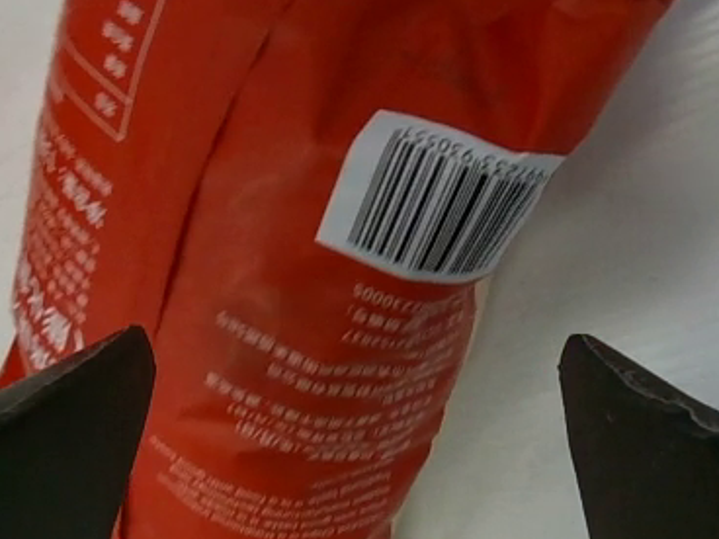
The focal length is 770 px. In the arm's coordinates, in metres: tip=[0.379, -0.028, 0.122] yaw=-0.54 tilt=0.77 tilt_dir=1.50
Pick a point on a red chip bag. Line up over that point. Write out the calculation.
Red chip bag: pixel (333, 61)
Going straight down, the gripper lands at: (379, 336)
Offset right in the image: about -0.007 m
Offset up in the image: about 0.055 m
Image right, in the arm's axes = (cos(yaw), sin(yaw)) = (cos(-0.54), sin(-0.54)) = (0.858, -0.514)
Image up, in the arm's axes = (-sin(yaw), cos(yaw)) = (0.514, 0.858)
Move = offset right * image right + offset up * image up = -0.007 * (0.858, -0.514) + 0.055 * (0.514, 0.858) = (0.022, 0.051) m
Target = tip + move = (0.379, -0.028) + (0.022, 0.051) = (0.401, 0.023) m
Length of the move = sqrt(0.022^2 + 0.051^2) = 0.056 m
Lined up already (within 0.02 m)? 0.056 >= 0.02, so no
